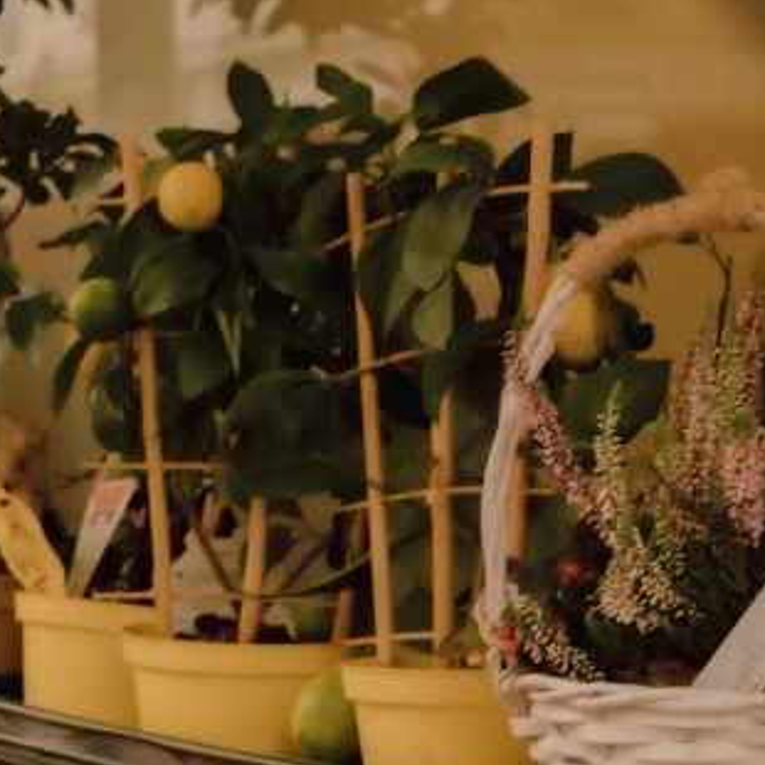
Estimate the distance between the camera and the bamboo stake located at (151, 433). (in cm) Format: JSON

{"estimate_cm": 191}

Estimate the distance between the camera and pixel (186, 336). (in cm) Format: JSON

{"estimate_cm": 186}

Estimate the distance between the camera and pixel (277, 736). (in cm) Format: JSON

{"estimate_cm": 189}

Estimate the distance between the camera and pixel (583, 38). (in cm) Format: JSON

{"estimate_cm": 202}

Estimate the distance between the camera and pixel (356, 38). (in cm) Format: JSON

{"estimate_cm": 222}

